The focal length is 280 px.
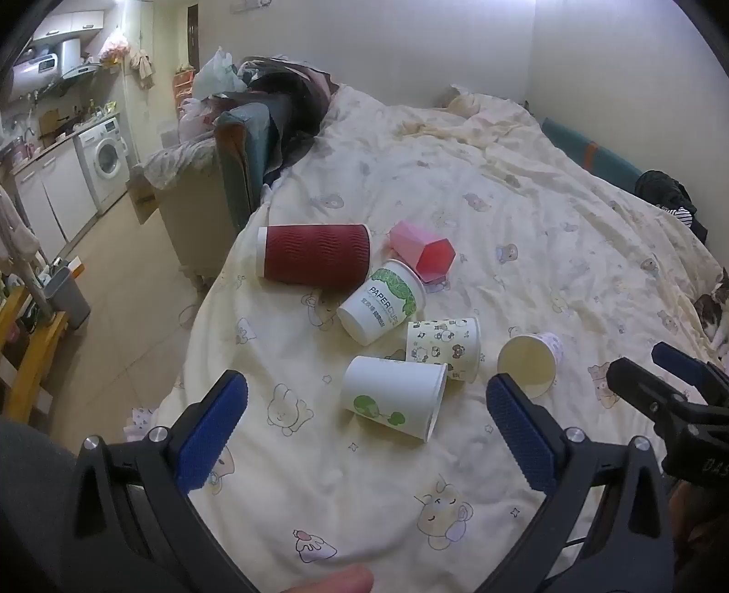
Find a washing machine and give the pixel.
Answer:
[105,157]

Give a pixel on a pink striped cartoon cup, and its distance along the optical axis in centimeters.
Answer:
[531,360], 24.8 centimeters

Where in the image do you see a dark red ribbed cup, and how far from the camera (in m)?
[314,256], 0.304 m

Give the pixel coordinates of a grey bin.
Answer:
[67, 297]

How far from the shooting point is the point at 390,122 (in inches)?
40.99

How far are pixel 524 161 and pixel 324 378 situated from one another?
39.99 inches

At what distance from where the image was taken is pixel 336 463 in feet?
0.662

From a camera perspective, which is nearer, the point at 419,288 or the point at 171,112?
the point at 419,288

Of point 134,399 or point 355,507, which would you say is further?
point 134,399

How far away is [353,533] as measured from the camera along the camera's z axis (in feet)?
0.479

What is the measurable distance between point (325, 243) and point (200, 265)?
0.846m

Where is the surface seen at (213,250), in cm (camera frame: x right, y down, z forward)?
(-51.9, -15.6, 86.6)

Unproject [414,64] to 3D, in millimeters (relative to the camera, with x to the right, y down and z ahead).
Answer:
(287, -1328, 1194)

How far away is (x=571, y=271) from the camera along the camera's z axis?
419mm

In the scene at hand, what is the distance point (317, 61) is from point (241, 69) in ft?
1.536

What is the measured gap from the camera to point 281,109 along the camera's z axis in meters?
0.600

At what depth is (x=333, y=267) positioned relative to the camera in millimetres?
312

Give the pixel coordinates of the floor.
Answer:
(112, 320)

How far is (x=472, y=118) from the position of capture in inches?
42.75

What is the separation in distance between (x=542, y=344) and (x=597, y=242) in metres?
0.508

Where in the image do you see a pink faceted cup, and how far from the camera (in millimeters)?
[426, 255], 367 millimeters

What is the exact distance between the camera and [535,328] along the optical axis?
33.9cm

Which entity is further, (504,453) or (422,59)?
(422,59)
